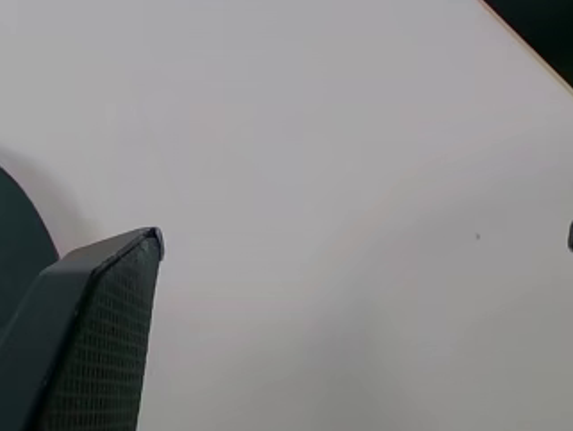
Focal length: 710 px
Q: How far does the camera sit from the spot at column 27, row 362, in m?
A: About 0.066 m.
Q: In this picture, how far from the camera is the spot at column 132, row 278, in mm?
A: About 91 mm.
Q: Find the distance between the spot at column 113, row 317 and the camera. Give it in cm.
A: About 8.1 cm.
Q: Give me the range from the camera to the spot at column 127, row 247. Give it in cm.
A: About 9.1 cm.
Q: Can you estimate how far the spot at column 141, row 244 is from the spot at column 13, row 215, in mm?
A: About 155 mm.
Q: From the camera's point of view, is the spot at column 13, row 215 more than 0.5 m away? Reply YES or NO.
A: NO.
